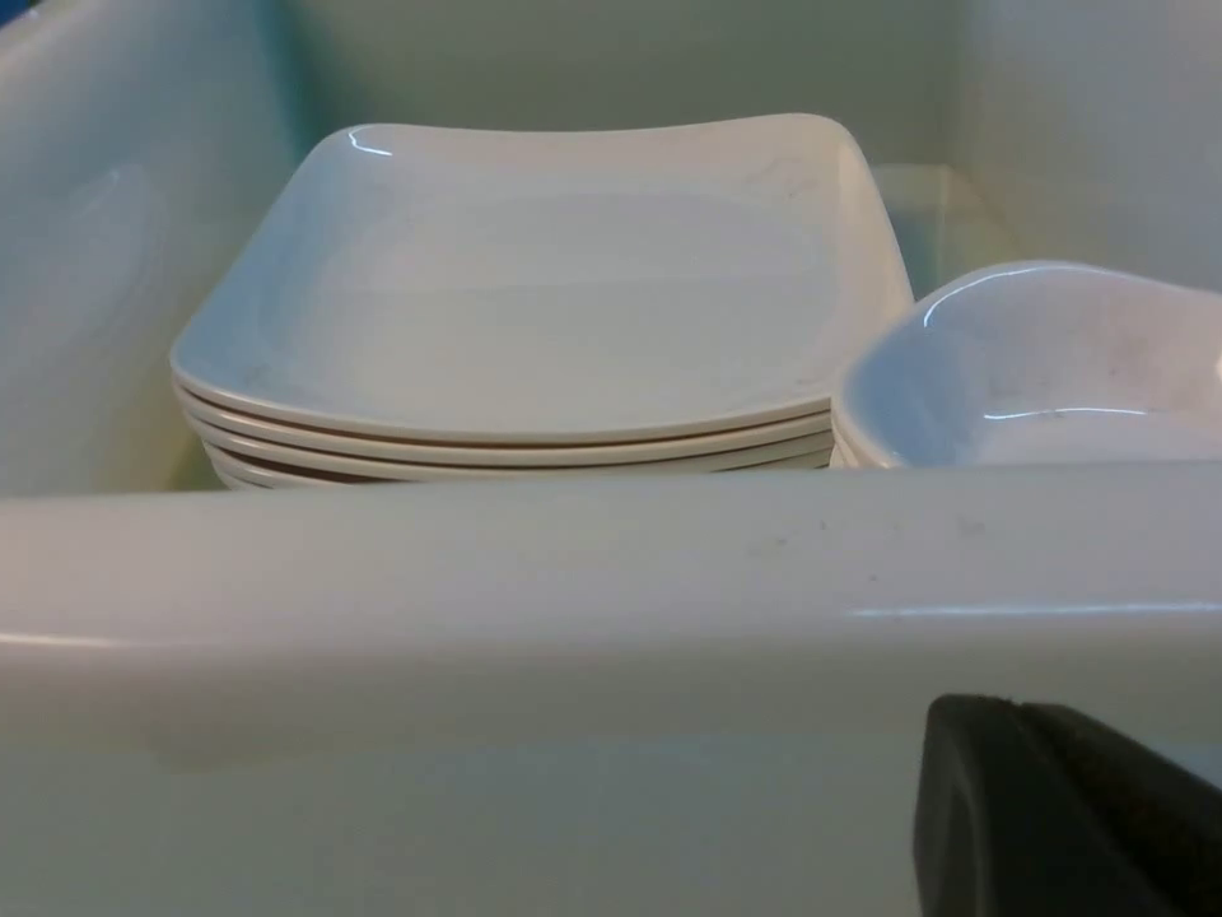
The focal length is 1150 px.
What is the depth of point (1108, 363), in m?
0.275
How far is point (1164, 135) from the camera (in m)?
0.359
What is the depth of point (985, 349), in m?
0.278
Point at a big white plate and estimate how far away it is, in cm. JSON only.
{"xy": [625, 284], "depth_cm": 40.8}
